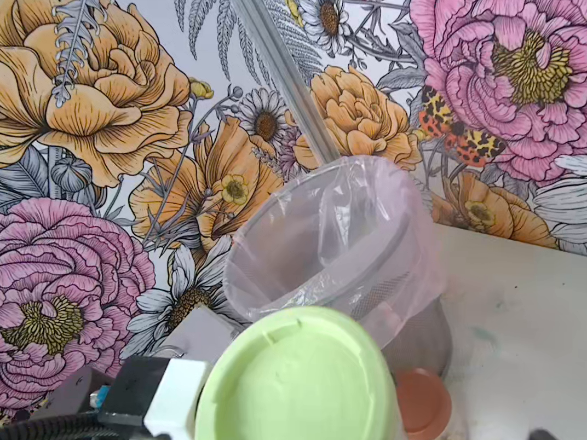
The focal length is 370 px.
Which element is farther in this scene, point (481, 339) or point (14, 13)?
point (14, 13)

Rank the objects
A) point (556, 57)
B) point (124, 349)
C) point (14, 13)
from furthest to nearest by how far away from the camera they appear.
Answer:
point (124, 349) → point (14, 13) → point (556, 57)

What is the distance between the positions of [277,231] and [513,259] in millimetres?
410

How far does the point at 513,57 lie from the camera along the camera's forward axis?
0.439m

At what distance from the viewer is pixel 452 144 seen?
602 millimetres

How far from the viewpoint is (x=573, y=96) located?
0.411 meters

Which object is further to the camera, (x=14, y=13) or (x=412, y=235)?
(x=14, y=13)

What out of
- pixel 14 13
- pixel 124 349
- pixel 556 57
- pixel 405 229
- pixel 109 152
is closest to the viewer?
pixel 405 229

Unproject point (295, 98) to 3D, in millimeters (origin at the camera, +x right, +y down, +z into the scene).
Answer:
(13, -242, 815)

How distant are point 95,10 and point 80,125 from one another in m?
0.160

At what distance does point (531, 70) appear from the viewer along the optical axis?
0.432 metres

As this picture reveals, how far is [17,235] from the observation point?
1.975ft

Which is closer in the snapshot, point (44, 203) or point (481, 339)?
point (481, 339)

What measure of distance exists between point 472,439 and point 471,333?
0.151m

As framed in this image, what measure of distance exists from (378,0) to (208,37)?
12.78 inches

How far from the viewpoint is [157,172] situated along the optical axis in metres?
0.696

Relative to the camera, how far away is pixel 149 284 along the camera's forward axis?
713 mm

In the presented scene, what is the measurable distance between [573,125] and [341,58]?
39.1 cm

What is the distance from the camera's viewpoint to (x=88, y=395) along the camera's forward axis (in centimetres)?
24.9

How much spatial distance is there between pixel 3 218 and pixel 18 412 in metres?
0.285

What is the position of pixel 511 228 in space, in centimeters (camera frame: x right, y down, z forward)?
(39.9, 1.5, 61.9)

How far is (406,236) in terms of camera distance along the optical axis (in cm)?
37.9

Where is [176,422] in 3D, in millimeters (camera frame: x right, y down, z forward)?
(-52, 87, 175)
